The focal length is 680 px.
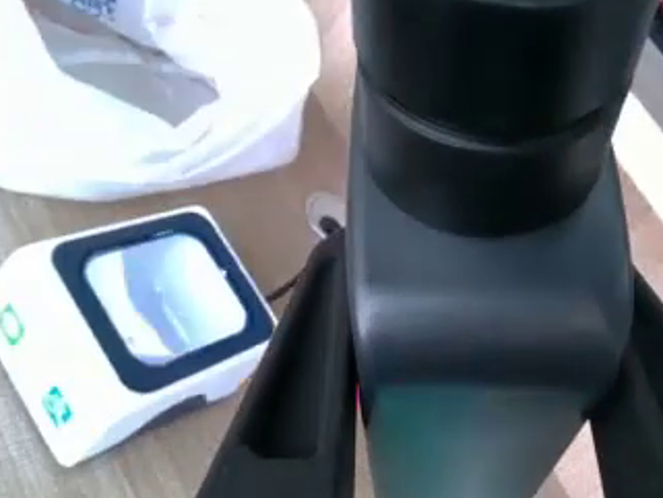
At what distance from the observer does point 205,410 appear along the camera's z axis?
398mm

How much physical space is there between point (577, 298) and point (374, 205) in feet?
0.090

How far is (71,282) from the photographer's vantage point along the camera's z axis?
327 mm

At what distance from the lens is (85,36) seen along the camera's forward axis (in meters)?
0.527

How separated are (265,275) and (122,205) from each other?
10.7 cm

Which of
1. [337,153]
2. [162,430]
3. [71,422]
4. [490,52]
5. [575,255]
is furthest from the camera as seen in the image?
[337,153]

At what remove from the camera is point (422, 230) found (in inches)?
3.29

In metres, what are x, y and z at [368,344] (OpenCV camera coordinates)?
(0.005, 0.012, 0.084)

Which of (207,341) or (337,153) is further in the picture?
(337,153)

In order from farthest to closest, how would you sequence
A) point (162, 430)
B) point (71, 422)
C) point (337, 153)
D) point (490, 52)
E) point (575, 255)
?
point (337, 153) > point (162, 430) > point (71, 422) > point (575, 255) > point (490, 52)

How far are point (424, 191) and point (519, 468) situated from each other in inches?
2.41

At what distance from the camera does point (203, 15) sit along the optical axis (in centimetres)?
56.8

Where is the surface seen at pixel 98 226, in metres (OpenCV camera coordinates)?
(-0.143, -0.013, 0.437)

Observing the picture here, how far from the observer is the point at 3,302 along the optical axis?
340 mm

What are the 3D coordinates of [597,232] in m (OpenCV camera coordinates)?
(0.034, -0.002, 0.082)

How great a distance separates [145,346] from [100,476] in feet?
0.236

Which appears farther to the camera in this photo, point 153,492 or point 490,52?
point 153,492

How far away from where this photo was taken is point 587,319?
7.9 cm

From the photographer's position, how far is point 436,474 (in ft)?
0.393

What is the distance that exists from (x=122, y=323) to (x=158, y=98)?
261 mm

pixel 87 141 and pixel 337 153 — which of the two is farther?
pixel 337 153

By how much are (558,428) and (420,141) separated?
0.052m

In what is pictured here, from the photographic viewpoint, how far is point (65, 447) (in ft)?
1.068
